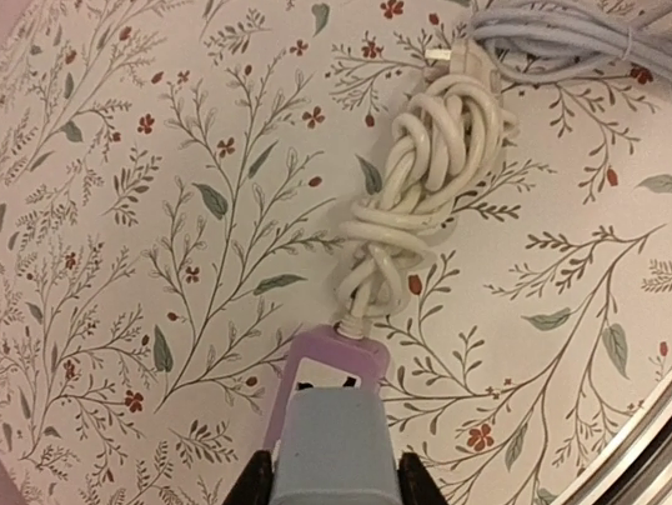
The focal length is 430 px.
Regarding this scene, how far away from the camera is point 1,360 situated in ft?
1.08

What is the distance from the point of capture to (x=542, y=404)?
0.688 feet

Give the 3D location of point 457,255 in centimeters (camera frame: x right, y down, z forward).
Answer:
(6.7, 0.2, 22.9)

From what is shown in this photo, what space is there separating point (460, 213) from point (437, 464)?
14.5 cm

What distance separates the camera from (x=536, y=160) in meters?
0.22

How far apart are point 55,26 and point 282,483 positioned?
0.49 m

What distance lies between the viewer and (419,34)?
0.24m

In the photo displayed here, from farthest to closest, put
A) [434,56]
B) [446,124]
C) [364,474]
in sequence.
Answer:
1. [434,56]
2. [446,124]
3. [364,474]

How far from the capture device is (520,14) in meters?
0.18

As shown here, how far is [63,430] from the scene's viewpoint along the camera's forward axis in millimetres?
299

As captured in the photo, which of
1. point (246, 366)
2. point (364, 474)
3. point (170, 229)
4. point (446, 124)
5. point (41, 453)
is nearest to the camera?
point (364, 474)

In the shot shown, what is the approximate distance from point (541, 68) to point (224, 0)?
0.24 meters

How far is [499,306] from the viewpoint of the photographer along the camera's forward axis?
221 mm

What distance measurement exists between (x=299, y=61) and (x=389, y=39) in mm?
61

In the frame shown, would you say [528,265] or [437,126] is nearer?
[437,126]

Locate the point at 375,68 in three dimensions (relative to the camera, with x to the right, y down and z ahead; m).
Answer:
(0.025, -0.116, 0.250)

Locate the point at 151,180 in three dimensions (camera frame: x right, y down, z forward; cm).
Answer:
(-13.4, -5.2, 28.7)

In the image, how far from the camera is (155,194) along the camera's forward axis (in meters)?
0.28

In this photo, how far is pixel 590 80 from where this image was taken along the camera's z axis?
21.5 centimetres

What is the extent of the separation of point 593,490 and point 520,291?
0.446 feet

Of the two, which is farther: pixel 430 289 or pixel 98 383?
pixel 98 383

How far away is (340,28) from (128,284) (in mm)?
234

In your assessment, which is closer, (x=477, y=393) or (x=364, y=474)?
(x=364, y=474)
